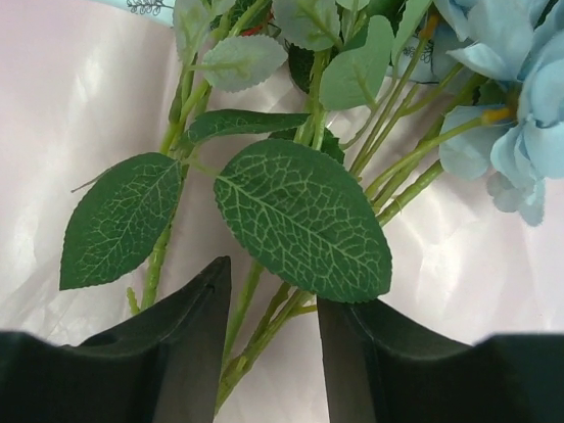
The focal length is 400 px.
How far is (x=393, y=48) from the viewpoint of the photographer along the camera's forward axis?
0.439 feet

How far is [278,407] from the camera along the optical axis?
0.592 ft

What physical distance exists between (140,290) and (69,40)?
0.110 meters

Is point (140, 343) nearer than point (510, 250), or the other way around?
point (140, 343)

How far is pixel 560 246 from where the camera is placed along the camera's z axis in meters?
0.187

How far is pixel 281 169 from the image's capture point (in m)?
0.101

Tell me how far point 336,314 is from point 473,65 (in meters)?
0.093

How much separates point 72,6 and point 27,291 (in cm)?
12.2

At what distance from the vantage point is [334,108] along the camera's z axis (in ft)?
0.449

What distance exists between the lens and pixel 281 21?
0.398 ft

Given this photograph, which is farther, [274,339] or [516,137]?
[274,339]

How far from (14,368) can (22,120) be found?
0.167 metres

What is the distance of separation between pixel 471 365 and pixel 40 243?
17.9 cm

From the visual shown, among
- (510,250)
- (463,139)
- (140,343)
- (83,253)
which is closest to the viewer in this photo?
(140,343)

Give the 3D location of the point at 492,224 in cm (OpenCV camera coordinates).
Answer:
(9.6, 0.6, 18.3)

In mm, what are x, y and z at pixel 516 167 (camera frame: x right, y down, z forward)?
(72, -14, 123)

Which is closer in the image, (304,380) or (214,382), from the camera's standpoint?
(214,382)

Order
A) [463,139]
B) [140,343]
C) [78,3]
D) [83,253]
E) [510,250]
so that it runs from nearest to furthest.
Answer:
[140,343] < [83,253] < [463,139] < [78,3] < [510,250]

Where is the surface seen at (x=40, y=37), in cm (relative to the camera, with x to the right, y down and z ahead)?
(-10.0, -7.2, 16.4)

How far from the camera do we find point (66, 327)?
17.3 centimetres

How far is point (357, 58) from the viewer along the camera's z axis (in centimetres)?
12.4

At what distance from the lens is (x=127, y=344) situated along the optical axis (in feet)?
0.227

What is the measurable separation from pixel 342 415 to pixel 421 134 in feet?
0.412
